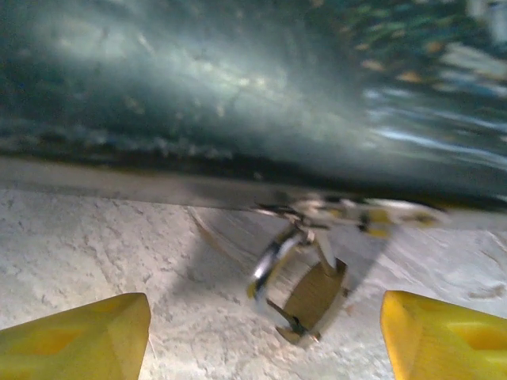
How should I move, left or right, to get my gripper in line with the tiny gold padlock at pixel (313, 293)?

Looks like right.

I need the approach-axis distance from the fingertips to the tiny gold padlock at pixel (313, 293).

Around 0.7 cm to go.

